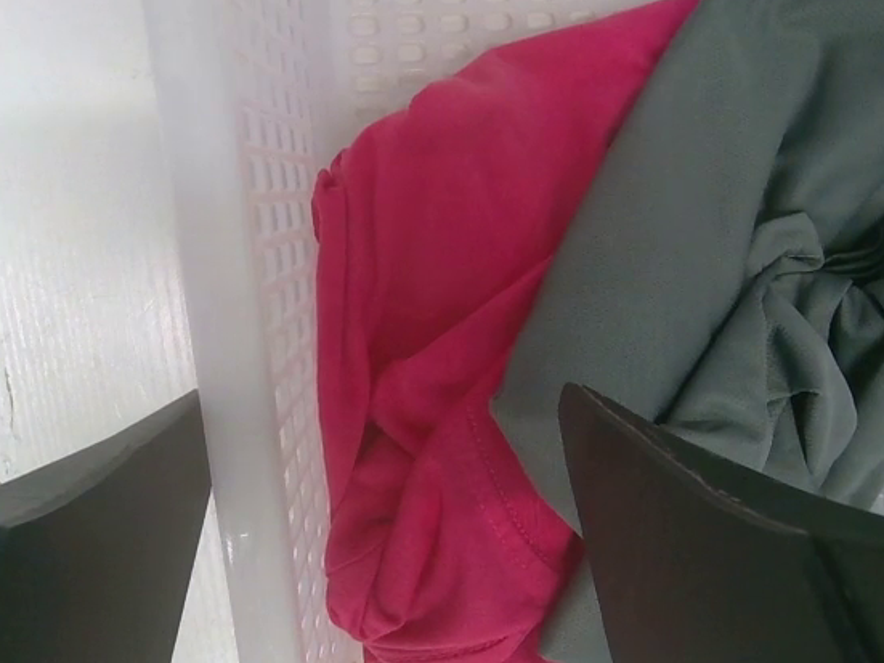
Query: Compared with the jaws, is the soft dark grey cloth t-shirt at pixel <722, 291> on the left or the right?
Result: right
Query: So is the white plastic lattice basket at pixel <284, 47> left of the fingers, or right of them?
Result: left
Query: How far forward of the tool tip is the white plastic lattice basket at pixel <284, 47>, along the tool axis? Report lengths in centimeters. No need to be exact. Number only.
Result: 8
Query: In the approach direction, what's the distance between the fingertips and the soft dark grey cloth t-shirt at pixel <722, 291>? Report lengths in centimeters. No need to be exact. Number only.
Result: 4
